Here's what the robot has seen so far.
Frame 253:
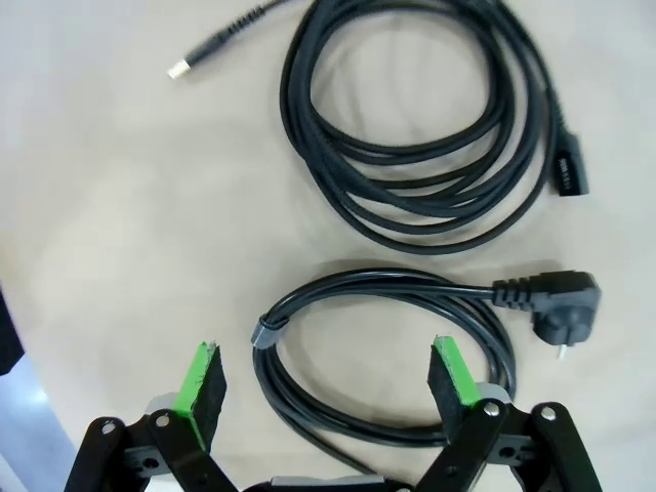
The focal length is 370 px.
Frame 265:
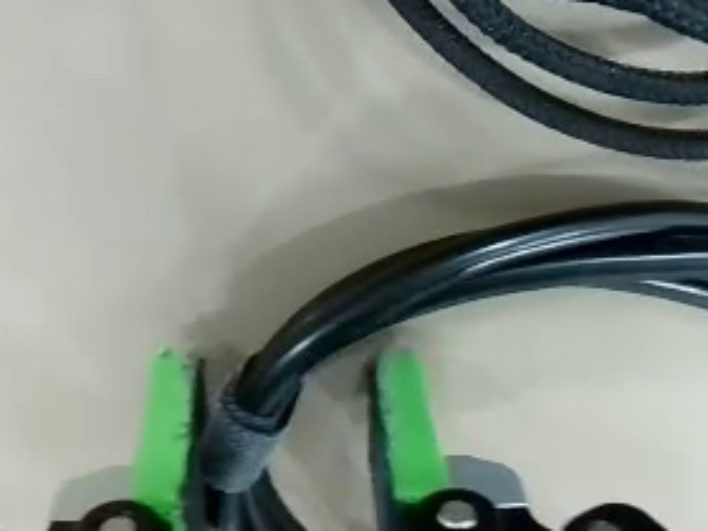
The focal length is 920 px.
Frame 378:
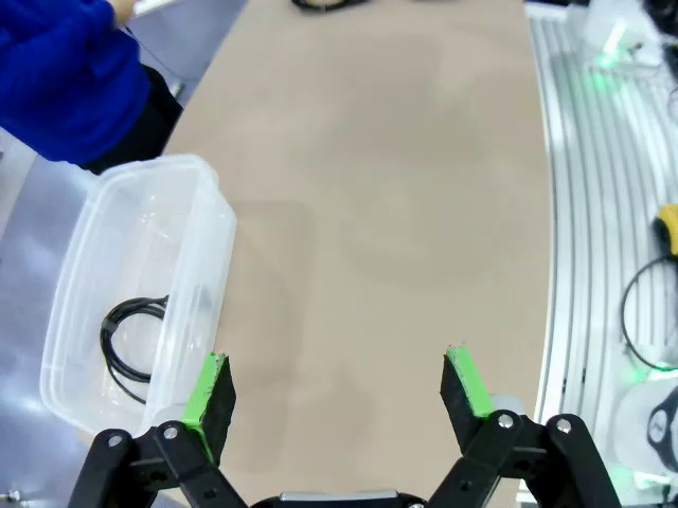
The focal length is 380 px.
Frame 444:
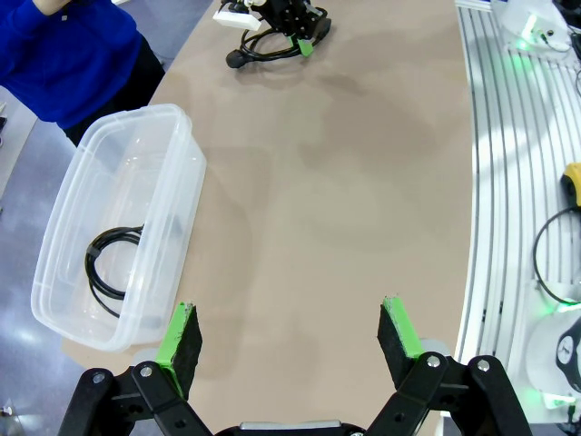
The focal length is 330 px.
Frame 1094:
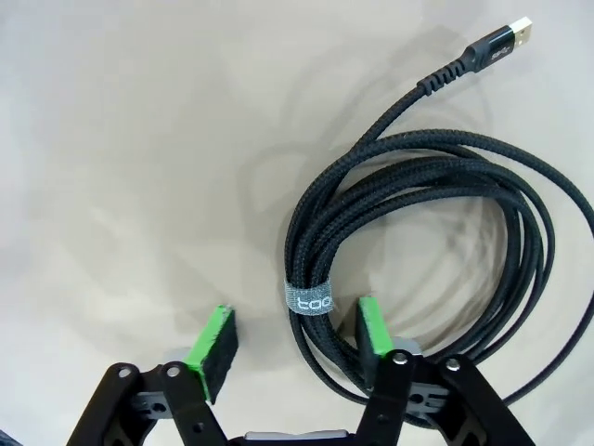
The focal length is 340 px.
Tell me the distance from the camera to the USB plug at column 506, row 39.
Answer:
The camera is 9.2 cm from the USB plug at column 506, row 39.
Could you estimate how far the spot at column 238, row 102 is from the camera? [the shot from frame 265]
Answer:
I'd estimate 13.7 cm.
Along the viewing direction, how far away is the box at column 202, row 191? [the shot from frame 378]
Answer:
39.0 cm from the camera.
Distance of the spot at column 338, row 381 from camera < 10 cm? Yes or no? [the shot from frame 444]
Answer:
No.
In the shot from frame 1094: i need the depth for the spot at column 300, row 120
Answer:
12.2 cm from the camera.
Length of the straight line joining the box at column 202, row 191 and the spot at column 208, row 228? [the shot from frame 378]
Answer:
Close to 4.2 cm.
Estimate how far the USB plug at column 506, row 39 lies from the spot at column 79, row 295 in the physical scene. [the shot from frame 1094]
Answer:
Roughly 21.3 cm in a straight line.
